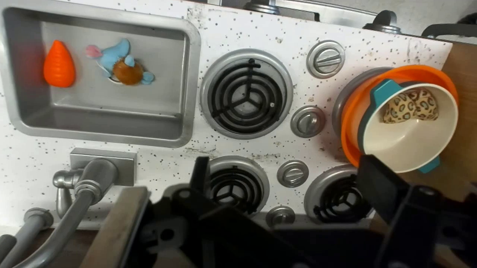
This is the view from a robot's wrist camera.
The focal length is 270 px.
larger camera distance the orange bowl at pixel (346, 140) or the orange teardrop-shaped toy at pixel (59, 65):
The orange teardrop-shaped toy
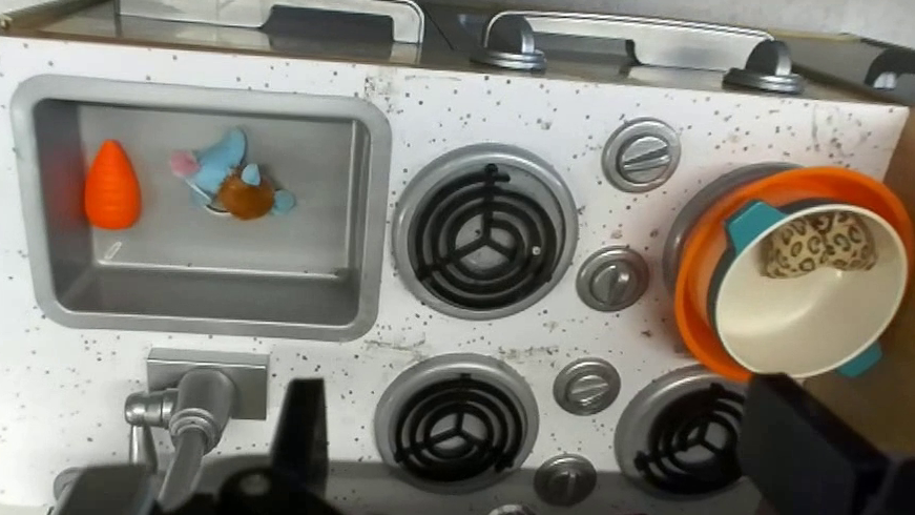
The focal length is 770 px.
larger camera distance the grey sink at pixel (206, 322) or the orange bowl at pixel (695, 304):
The grey sink
